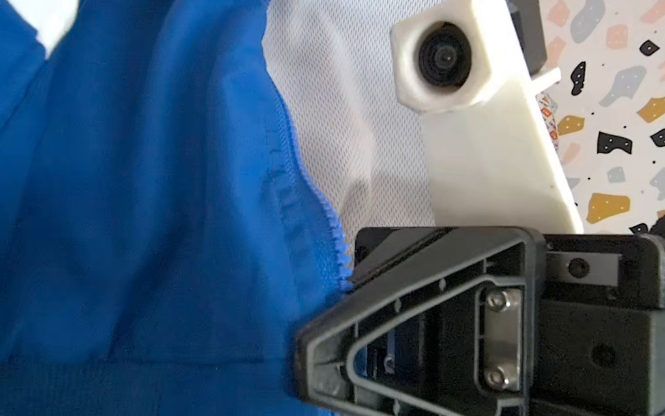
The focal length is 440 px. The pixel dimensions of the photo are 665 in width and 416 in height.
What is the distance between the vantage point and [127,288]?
0.124 meters

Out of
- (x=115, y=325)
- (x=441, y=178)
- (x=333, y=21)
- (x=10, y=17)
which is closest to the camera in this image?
(x=10, y=17)

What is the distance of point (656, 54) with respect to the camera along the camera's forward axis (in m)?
0.666

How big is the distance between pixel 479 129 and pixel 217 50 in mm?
92

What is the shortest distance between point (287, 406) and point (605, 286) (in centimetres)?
10.1

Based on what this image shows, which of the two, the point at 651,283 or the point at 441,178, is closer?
the point at 651,283

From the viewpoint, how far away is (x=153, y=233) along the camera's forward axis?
126 mm

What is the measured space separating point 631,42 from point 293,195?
0.723m

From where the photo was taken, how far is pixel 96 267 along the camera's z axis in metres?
0.122

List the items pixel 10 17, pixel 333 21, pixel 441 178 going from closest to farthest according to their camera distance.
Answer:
pixel 10 17
pixel 441 178
pixel 333 21

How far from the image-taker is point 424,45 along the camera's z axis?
0.158 metres

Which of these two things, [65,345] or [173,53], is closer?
[65,345]

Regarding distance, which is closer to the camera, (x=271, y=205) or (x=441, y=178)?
(x=271, y=205)

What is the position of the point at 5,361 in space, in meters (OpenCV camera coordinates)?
(-0.091, 0.040, 0.108)

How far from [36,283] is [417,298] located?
0.108m

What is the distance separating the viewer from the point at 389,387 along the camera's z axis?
113 mm

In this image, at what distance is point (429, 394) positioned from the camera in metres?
0.144

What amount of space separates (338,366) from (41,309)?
3.34 inches

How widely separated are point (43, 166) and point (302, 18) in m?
0.176

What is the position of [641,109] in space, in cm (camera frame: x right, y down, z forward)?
(41.6, -12.3, 67.8)

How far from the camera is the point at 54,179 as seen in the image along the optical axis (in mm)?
124

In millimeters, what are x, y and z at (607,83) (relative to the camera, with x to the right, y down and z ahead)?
(382, -162, 697)

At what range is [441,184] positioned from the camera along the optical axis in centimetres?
17.6
